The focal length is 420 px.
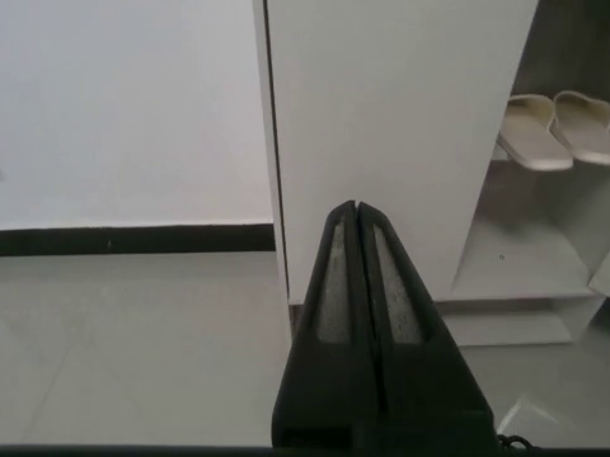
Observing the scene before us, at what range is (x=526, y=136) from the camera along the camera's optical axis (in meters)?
0.525

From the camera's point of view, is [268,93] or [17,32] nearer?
[268,93]

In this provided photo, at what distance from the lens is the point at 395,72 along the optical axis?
384mm

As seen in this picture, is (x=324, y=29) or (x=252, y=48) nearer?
(x=324, y=29)

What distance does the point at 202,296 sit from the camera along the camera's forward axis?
79.0cm

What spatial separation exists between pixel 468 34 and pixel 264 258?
23.29 inches

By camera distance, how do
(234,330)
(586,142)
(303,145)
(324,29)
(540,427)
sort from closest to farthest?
(324,29) → (303,145) → (586,142) → (540,427) → (234,330)

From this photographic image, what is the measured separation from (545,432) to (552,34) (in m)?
0.593

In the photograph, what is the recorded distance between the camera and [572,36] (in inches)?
24.29

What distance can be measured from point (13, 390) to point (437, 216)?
69.1 centimetres

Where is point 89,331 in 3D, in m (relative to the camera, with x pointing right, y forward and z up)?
(-0.377, 0.742, -0.182)

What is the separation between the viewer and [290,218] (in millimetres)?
484

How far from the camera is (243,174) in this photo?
0.768 m

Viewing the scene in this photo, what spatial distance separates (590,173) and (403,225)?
1.146ft

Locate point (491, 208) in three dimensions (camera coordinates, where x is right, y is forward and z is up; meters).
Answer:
(0.340, 0.748, 0.036)

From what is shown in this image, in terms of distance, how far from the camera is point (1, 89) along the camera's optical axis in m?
0.669

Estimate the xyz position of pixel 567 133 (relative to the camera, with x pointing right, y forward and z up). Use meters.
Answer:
(0.338, 0.523, 0.122)

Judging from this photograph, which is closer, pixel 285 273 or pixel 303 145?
pixel 303 145

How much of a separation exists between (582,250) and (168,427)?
2.258ft

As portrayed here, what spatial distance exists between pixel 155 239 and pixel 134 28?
0.396 m

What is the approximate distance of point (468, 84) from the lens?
0.393 m

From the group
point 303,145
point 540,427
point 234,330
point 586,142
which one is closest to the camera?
point 303,145

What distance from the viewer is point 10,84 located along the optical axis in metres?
0.664
